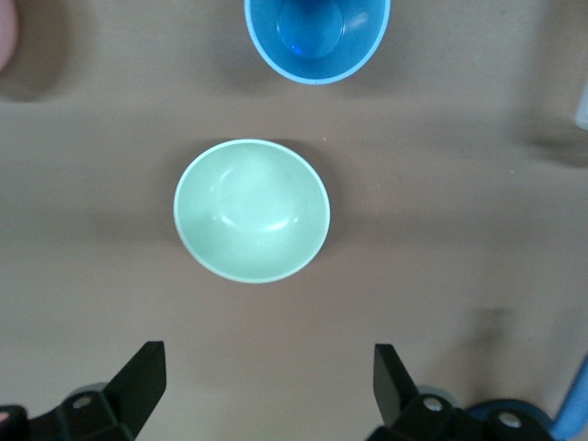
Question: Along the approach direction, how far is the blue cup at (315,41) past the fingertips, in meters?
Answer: Roughly 0.160 meters ahead of the tips.

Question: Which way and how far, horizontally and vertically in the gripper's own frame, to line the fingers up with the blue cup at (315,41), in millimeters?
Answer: Move 29 millimeters to the right and 196 millimeters up.

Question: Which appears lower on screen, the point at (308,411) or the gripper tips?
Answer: The point at (308,411) is lower in the image.

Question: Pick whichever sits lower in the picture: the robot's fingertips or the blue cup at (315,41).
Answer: In the picture, the robot's fingertips appear lower than the blue cup at (315,41).

